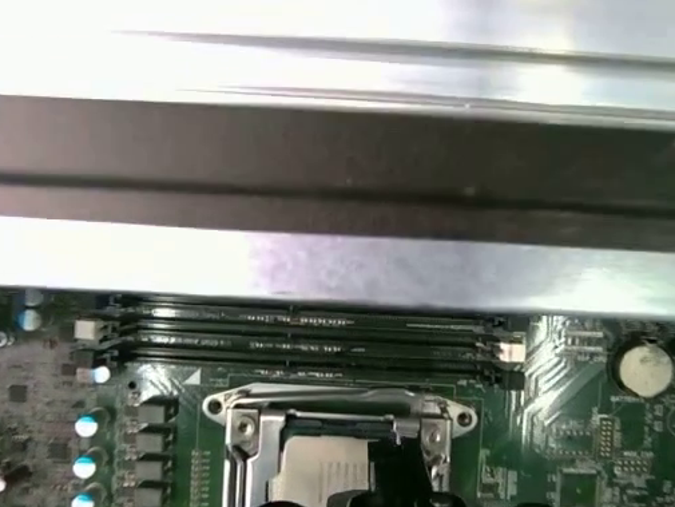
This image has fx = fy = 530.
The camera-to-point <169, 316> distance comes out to 7.9 inches.
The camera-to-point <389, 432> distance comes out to 7.5 inches.
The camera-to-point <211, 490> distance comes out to 7.9 inches.
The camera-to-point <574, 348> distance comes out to 7.7 inches.
